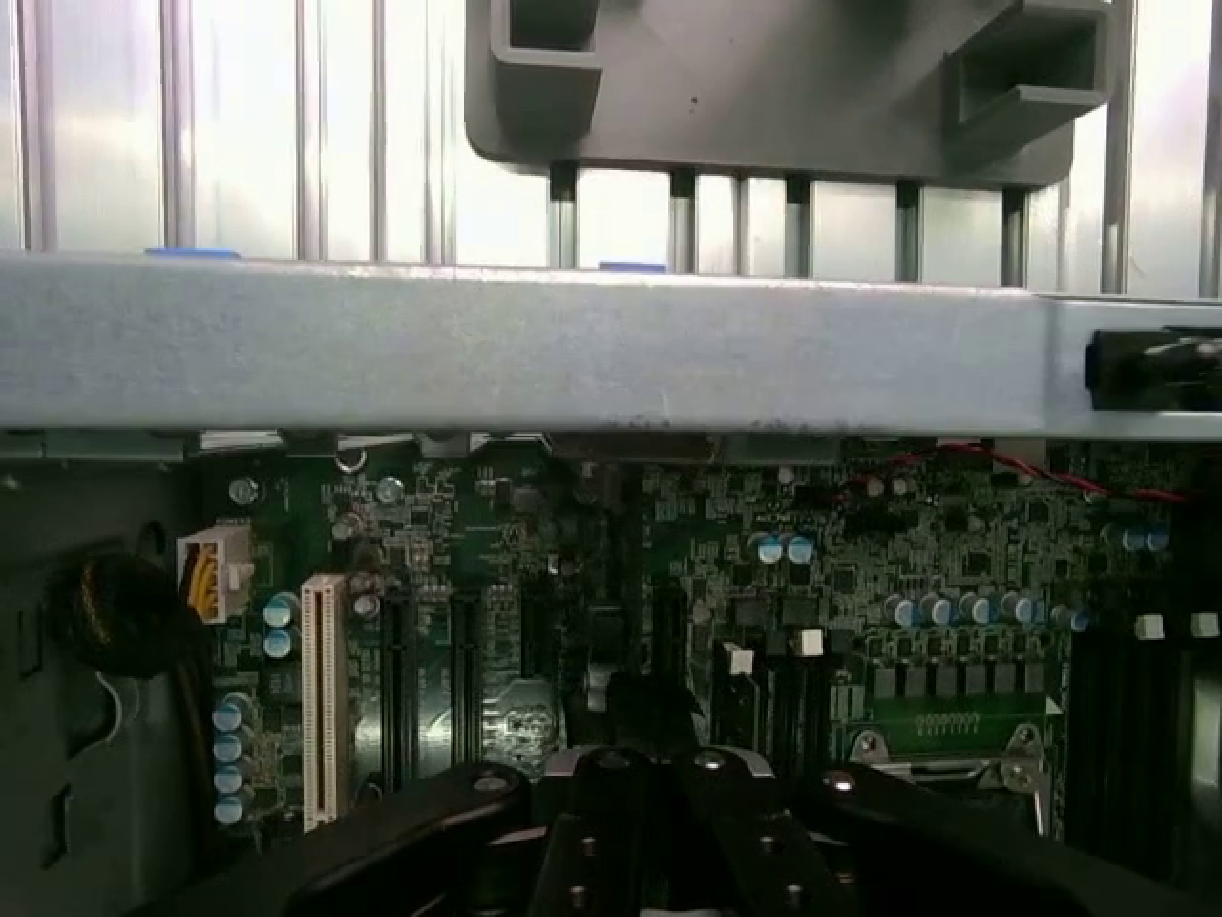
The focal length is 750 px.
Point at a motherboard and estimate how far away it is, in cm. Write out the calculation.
Position in the image: (875, 602)
Endpoints: (214, 644), (1088, 631)
Span in pixels = √((1088 - 214)² + (644 - 631)²) = 874 px
True span ≈ 27.8 cm
Distance from the camera = focal length × true span / span in pixels = 750 × 27.8 / 874 = 23.9 cm
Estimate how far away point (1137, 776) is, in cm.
25.4
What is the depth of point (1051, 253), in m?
0.266
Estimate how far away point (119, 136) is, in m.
0.222
